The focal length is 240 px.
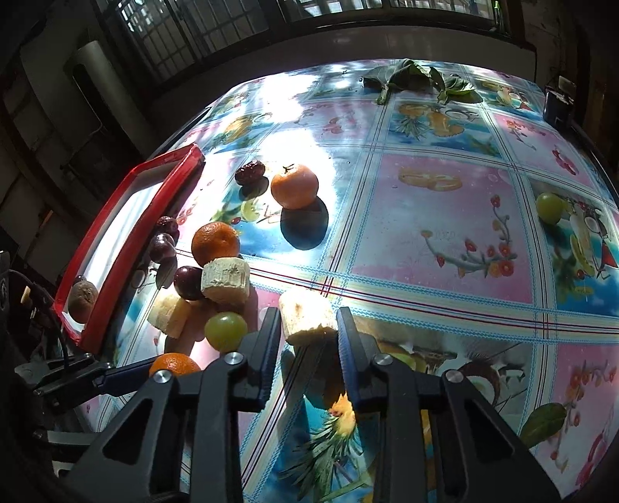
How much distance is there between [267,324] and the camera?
103 mm

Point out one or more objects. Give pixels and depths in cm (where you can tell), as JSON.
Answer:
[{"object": "pale banana chunk", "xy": [306, 315], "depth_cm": 11.0}, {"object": "lone grape", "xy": [548, 208]}]

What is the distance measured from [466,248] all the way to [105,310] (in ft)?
1.016

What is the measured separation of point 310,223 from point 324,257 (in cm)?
3.2

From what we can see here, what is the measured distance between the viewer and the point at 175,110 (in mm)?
1365

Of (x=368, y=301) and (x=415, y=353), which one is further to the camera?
(x=368, y=301)

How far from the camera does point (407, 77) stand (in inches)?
10.87

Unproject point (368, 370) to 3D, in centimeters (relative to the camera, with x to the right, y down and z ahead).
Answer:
(2.2, 4.1, 7.5)

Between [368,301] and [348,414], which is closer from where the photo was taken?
[348,414]

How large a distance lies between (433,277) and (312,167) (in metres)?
0.146

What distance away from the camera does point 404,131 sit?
21.3cm

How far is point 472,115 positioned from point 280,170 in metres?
0.258

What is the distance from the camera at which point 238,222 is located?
0.653 ft

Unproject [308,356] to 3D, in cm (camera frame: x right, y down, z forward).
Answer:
(0.1, 5.5, 12.1)

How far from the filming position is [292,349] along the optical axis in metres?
0.126

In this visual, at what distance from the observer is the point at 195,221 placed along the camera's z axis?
0.221 m

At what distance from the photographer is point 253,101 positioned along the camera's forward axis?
41.8cm
